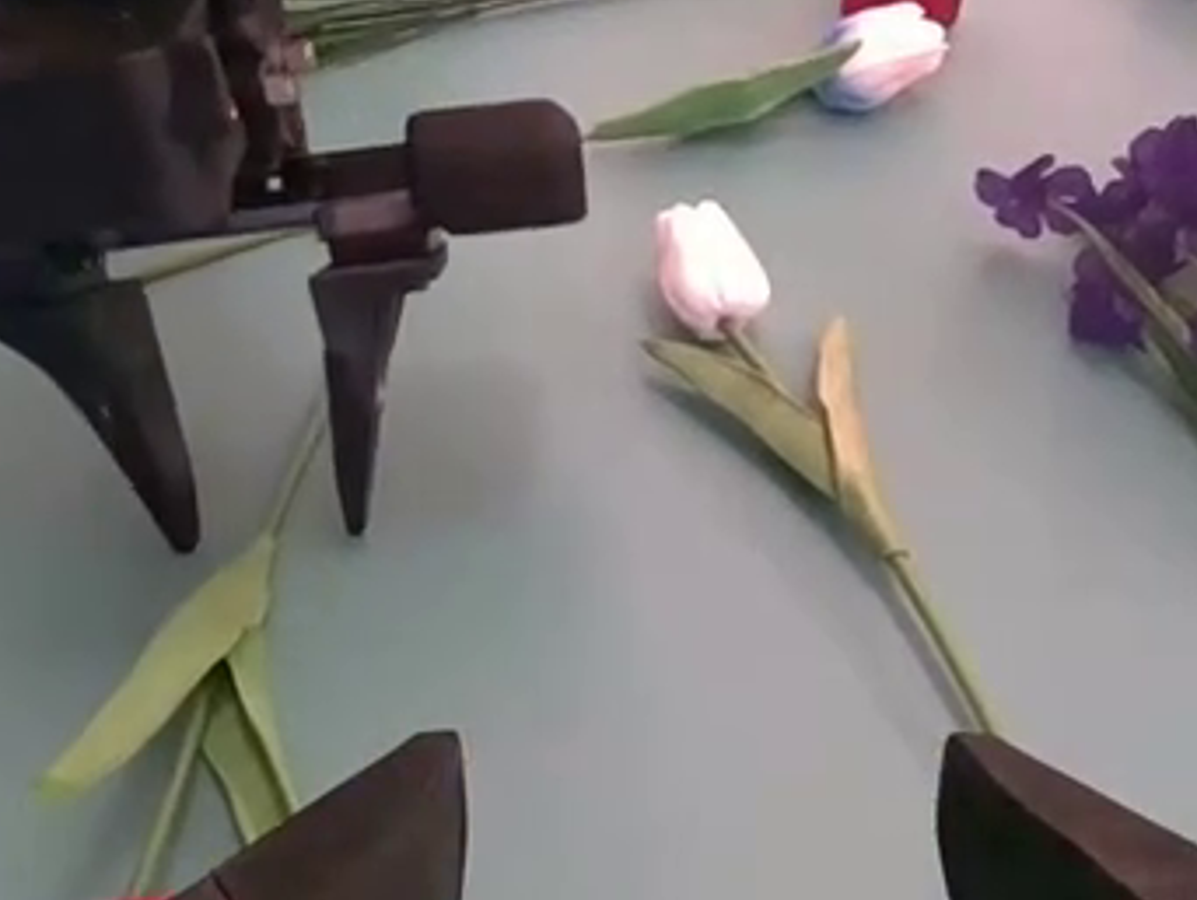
| the white tulip at (x=715, y=288) width estimate | 2.9 centimetres |
| further back: the purple bloom at (x=1034, y=187) or the thin pale-green flower stem at (x=155, y=852) | The purple bloom |
